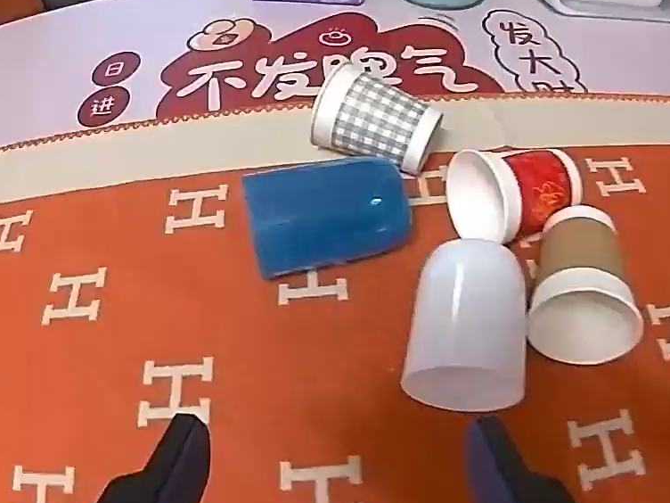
Starting your eye at the white cup near [465, 362] in the image and moving it to the brown paper cup near [584, 317], does your gaze move left or right? Answer: Right.
Which way does the white cup near [465, 362] travel if it's shoved outward, away from the photo's middle, left or right? Answer: Right.
Which direction, right or left, is a sideways-moving arm going if it passes over the blue cup near [326, 213] before the red cup near [504, 197]? Answer: Right.
